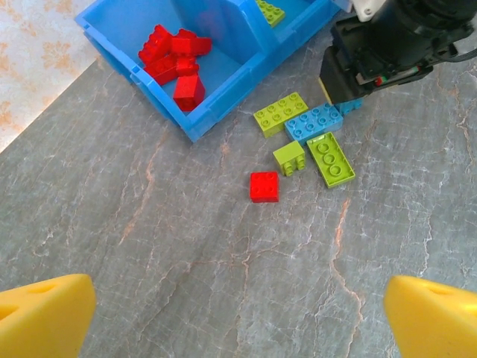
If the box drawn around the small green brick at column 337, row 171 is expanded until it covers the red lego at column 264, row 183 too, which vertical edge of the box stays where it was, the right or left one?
right
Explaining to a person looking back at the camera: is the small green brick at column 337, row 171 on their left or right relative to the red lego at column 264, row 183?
left
